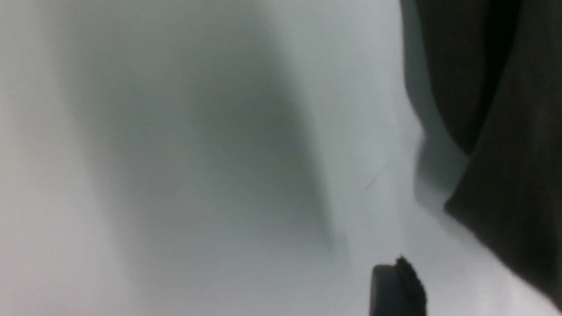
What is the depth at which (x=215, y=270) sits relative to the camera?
15.9 centimetres

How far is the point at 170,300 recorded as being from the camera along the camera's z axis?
0.527ft

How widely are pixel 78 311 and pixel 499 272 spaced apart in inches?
5.10

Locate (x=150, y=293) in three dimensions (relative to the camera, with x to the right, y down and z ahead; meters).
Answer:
(-0.040, 0.041, 0.160)

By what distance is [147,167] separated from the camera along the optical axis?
152 mm

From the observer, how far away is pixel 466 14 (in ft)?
0.453

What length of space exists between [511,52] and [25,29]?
0.427 feet

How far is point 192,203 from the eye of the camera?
15.4cm

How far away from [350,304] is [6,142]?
111 mm

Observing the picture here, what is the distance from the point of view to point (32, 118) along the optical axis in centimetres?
14.8

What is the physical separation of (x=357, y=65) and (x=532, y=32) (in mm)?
47

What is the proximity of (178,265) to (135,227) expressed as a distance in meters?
0.017

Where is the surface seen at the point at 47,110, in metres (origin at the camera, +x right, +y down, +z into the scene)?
(-0.064, -0.013, 0.147)

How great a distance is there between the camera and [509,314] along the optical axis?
165 millimetres

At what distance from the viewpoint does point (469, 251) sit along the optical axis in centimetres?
16.0

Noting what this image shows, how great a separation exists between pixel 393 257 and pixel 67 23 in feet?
0.375

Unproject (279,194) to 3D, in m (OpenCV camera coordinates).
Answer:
(0.000, 0.011, 0.155)

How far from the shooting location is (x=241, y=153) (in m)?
0.152
